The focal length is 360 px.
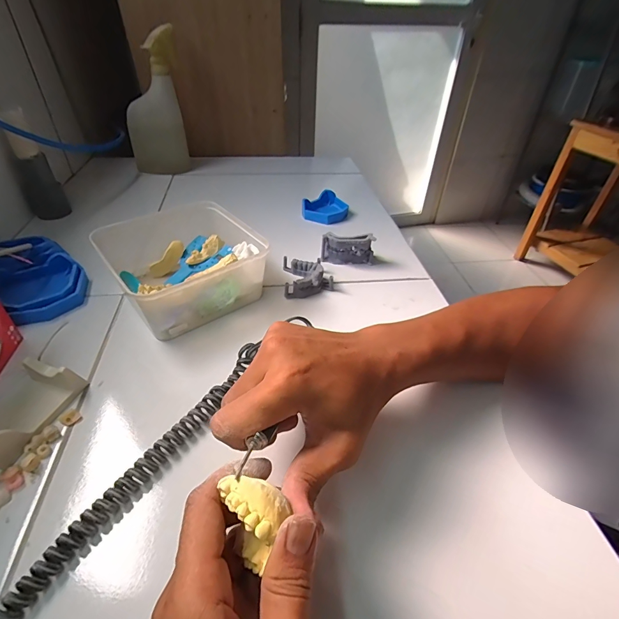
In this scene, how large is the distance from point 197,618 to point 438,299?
1.337ft

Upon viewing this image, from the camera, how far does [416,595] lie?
9.13 inches

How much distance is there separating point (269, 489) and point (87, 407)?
8.71 inches

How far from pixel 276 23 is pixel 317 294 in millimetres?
551

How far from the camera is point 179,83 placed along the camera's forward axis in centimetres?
70.9

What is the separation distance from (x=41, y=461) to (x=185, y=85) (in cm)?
70.3

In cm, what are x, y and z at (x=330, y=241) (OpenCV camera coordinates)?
(2.8, -9.3, 50.0)

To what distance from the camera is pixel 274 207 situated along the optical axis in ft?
2.72

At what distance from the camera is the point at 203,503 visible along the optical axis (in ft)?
0.64

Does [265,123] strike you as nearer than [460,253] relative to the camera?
Yes

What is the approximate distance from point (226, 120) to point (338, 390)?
2.417 feet

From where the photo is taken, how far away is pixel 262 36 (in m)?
0.68

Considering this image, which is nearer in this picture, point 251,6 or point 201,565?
point 201,565

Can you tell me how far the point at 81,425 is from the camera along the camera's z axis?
12.40 inches

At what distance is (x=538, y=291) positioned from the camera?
0.37m

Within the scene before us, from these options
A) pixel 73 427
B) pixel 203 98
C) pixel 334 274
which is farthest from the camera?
pixel 203 98

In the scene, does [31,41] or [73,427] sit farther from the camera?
[31,41]

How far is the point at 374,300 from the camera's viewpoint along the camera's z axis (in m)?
0.46

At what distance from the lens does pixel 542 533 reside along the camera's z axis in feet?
0.87

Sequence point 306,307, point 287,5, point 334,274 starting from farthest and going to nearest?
point 287,5
point 334,274
point 306,307

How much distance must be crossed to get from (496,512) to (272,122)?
79.5 cm

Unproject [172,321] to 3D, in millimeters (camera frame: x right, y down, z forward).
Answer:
(-143, 12, 382)

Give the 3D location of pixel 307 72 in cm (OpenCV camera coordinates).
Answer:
(-0.8, -88.6, 136.2)
